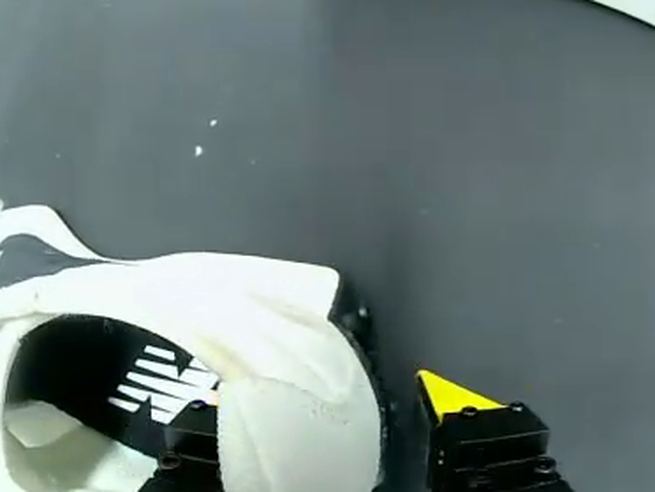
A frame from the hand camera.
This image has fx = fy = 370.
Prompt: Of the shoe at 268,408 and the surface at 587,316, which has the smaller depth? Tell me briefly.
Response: The shoe at 268,408.

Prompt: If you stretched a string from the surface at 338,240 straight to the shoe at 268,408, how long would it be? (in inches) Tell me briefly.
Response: approx 3.9 inches

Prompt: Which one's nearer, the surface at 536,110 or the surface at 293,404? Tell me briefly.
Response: That's the surface at 293,404.

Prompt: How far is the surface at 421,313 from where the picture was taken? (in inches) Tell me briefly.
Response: That's 6.2 inches.

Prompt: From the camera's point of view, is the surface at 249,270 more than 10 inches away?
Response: No.

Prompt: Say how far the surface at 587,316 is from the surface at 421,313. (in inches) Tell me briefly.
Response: Approximately 3.5 inches.

